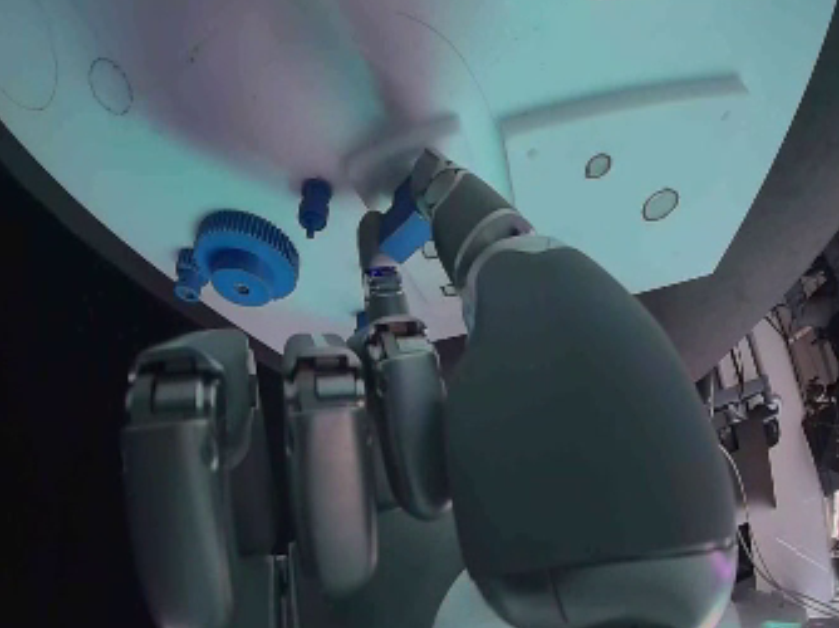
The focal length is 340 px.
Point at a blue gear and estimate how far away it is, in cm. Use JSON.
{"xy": [244, 257], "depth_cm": 15.8}
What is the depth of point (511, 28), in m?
0.105
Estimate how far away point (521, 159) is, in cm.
14.0
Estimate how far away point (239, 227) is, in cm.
15.1
